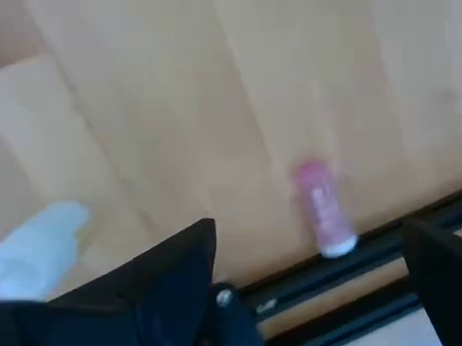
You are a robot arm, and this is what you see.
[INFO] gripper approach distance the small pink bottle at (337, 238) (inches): 4.1
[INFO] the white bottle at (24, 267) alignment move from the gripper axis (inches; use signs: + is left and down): (5.0, 1.4)
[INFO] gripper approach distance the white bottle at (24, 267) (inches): 1.2
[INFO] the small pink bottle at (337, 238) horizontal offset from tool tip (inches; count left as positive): -1.3
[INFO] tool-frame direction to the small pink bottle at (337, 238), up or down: down
